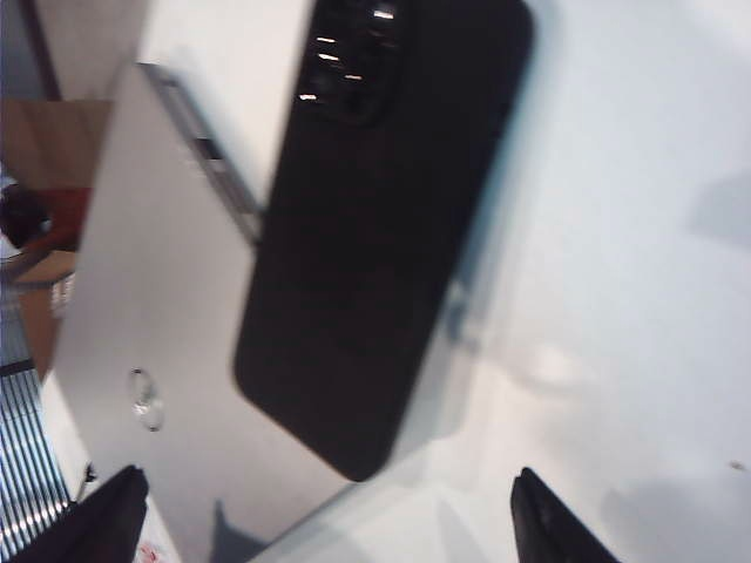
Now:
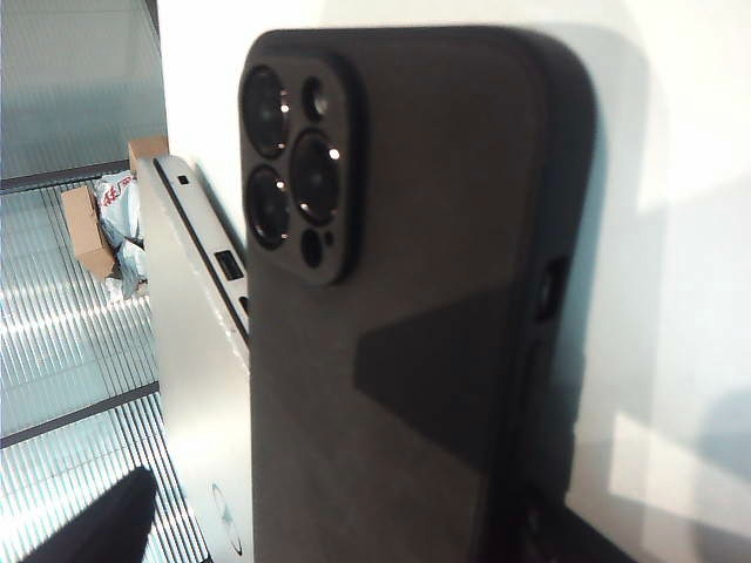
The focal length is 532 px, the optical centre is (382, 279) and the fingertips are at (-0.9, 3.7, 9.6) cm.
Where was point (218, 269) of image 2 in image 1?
[200, 150]
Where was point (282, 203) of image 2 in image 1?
[332, 75]
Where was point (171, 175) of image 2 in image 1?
[160, 79]
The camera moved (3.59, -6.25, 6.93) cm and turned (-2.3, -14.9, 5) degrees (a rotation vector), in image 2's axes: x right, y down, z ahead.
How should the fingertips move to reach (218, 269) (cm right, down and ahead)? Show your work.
Same point in image 1: (200, 150)
Lens distortion: small
Without the rotation = (200, 150) rotated by (2.3, 14.9, -5) degrees = (333, 145)
Shift in y = 145 − 269 = -124 px
Pixels from centre = 145 − 279 = -134 px
Depth = (focal length × move down − pixels from centre × move ahead) ÷ shift = (532 × (-6.25) − (-134) × 6.93) ÷ (-124) = (-3325 − (-928.62)) ÷ (-124) = -2396.38 ÷ (-124) = 19.3 cm
Right of the camera = (x − centre x) × depth ÷ focal length = (218 − 382) × 19.3 ÷ 532 = -5.9 cm
Down from the camera = (y − centre y) × depth ÷ focal length = (269 − 279) × 19.3 ÷ 532 = -0.4 cm
From the fingertips = (right, down, depth) − fingertips = (-5.9, -0.4, 19.3) − (-0.9, 3.7, 9.6) = (-5.0, -4.1, 9.7) cm
Would closing now pinch that exact spot? no
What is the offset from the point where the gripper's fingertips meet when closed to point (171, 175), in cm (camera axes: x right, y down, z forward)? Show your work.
Same point in image 1: (160, 79)
Lens distortion: small
Without the rotation = (160, 79) rotated by (2.3, 14.9, -5) degrees = (291, 83)
Shift in x = 291 − 171 = 120 px
Pixels from centre = 291 − 382 = -91 px
Depth = (focal length × move right − pixels from centre × move ahead) ÷ shift = (532 × 3.59 − (-91) × 6.93) ÷ 120 = (1909.88 − (-630.63)) ÷ 120 = 2540.51 ÷ 120 = 21.2 cm
Right of the camera = (x − centre x) × depth ÷ focal length = (171 − 382) × 21.2 ÷ 532 = -8.4 cm
Down from the camera = (y − centre y) × depth ÷ focal length = (175 − 279) × 21.2 ÷ 532 = -4.1 cm
From the fingertips = (right, down, depth) − fingertips = (-8.4, -4.1, 21.2) − (-0.9, 3.7, 9.6) = (-7.5, -7.8, 11.6) cm
Would closing now pinch that exact spot? no
